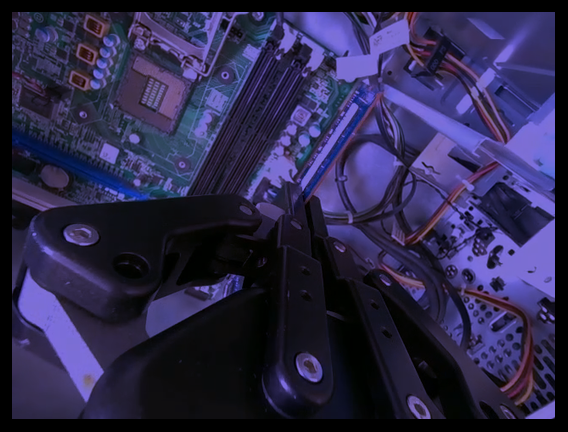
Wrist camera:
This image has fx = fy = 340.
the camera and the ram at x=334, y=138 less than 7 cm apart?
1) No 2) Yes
1
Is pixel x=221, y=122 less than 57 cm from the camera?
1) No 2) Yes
2
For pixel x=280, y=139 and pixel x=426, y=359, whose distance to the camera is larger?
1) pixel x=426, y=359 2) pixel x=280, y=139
2
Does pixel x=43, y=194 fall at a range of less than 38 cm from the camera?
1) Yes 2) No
1
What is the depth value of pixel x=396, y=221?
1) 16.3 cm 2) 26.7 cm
2
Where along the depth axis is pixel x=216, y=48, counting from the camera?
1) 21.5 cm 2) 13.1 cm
1
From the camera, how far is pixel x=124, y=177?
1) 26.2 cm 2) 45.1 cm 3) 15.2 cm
1
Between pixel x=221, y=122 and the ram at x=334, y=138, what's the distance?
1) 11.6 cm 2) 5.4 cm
1
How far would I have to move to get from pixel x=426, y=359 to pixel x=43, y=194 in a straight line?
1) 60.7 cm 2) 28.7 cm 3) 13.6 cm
2
